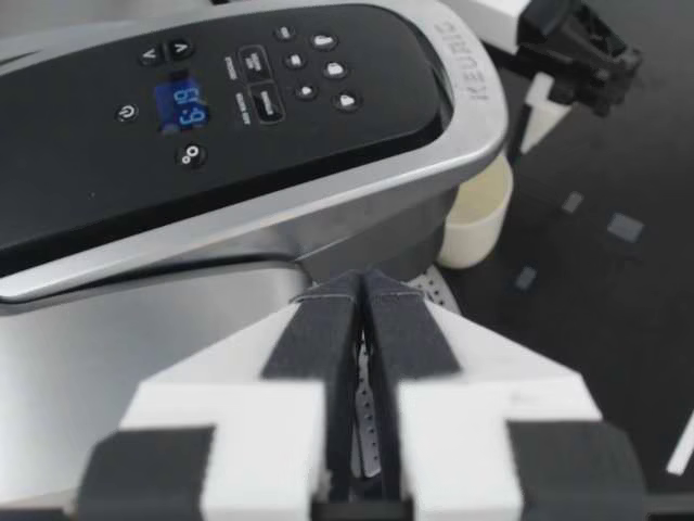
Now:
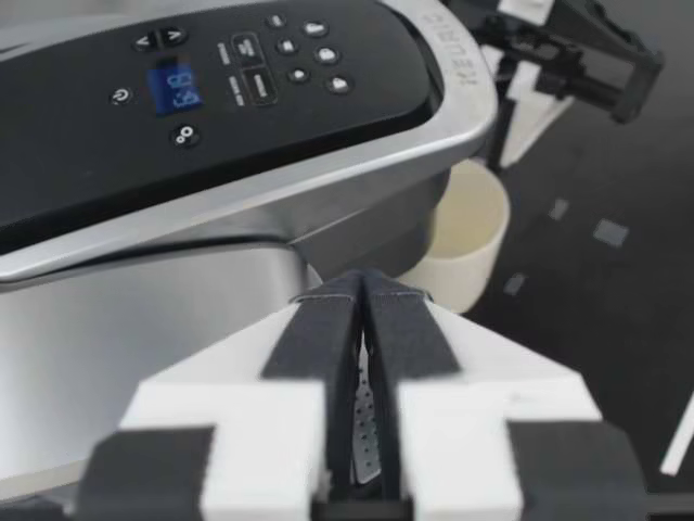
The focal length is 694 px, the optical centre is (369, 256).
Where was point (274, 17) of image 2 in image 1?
[283, 29]
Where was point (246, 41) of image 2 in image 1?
[254, 55]
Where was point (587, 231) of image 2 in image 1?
[601, 226]
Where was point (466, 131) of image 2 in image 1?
[476, 150]
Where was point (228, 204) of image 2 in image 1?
[233, 226]
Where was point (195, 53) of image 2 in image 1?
[202, 67]
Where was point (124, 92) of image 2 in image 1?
[130, 109]
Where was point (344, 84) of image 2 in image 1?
[351, 101]
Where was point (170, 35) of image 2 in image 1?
[177, 48]
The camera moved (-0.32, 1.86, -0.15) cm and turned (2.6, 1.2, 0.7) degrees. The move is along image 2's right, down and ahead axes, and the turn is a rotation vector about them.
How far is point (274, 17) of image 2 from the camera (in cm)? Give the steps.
Same point in image 1: (283, 29)
Lens distortion: small
Corrected for the turn = (283, 29) rotated by (-2.6, -1.2, -0.7) degrees = (267, 64)
Disparity in y = 64 − 17 = 47 px
Pixels from centre = 64 − 256 = -192 px
Depth = (focal length × move down − pixels from centre × move ahead) ÷ disparity = (694 × 1.86 − (-192) × (-0.15)) ÷ 47 = (1290.84 − 28.8) ÷ 47 = 1262.04 ÷ 47 = 26.9 cm
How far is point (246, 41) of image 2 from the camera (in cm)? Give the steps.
Same point in image 1: (254, 55)
Lens distortion: small
Corrected for the turn = (254, 55) rotated by (-2.6, -1.2, -0.7) degrees = (238, 90)
Disparity in y = 90 − 41 = 49 px
Pixels from centre = 90 − 256 = -166 px
Depth = (focal length × move down − pixels from centre × move ahead) ÷ disparity = (694 × 1.86 − (-166) × (-0.15)) ÷ 49 = (1290.84 − 24.9) ÷ 49 = 1265.94 ÷ 49 = 25.8 cm
